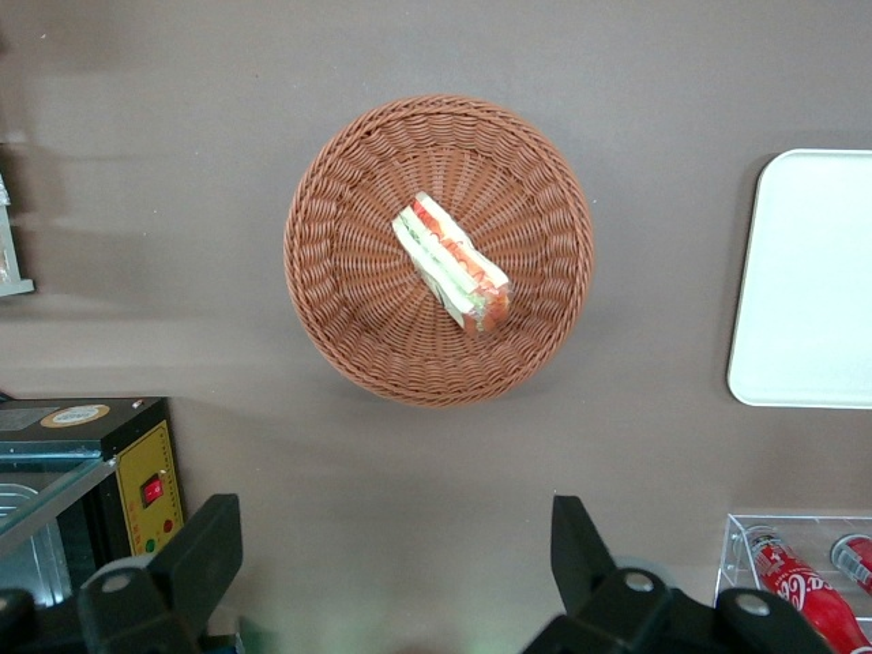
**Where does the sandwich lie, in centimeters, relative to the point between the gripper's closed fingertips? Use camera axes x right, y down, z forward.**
(2.2, -11.4, 29.1)

